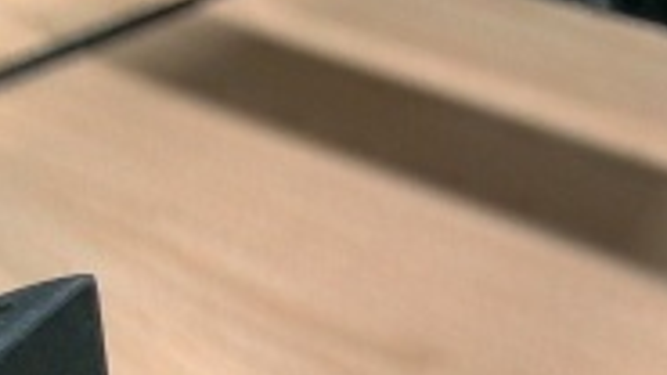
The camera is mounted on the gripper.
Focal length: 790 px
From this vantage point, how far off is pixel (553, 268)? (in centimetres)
approximately 27.9 cm
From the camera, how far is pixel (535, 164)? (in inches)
approximately 13.2 in
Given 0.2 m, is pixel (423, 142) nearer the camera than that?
nope
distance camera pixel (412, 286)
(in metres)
approximately 0.268 m
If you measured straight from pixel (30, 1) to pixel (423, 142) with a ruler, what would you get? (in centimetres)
approximately 23.4 cm
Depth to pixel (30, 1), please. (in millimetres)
approximately 442 mm
